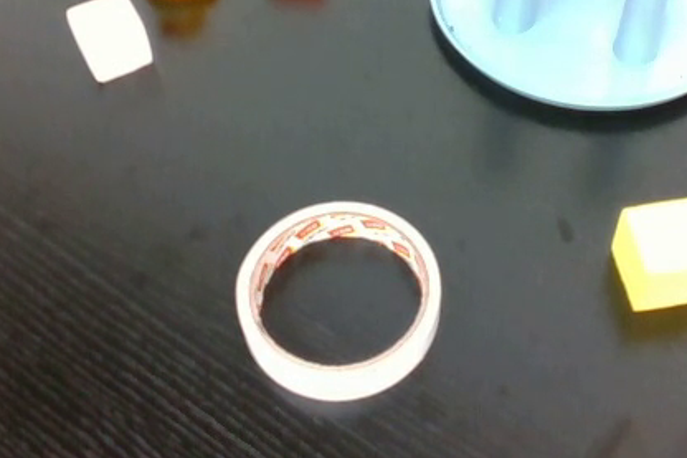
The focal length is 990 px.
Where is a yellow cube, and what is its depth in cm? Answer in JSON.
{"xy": [664, 248], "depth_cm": 43.6}
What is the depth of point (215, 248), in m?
0.48
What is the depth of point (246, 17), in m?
0.59
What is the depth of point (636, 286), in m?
0.45
